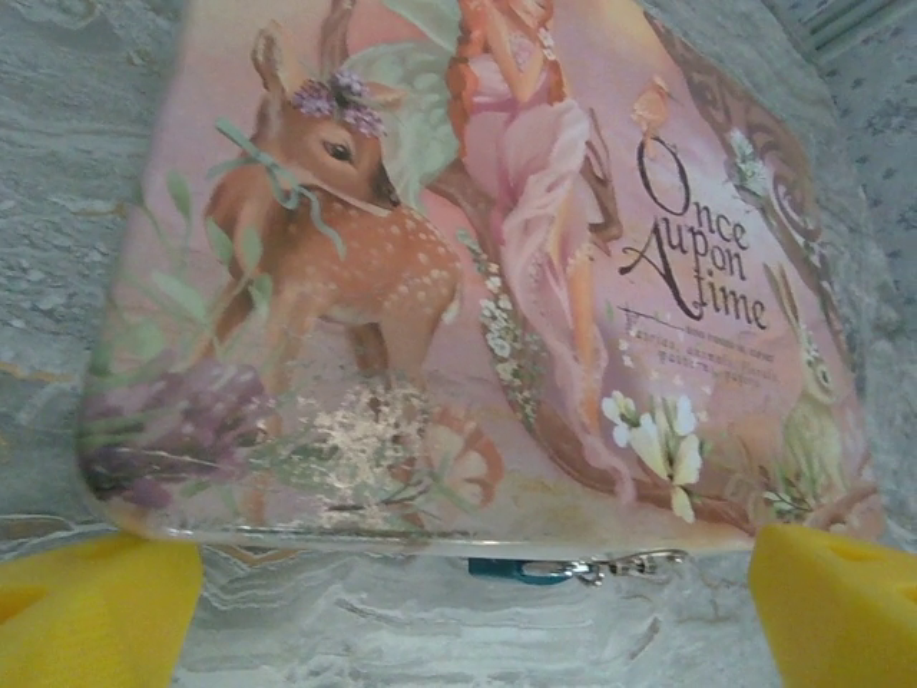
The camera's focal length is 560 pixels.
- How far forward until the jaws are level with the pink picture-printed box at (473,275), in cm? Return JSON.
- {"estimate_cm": 4}
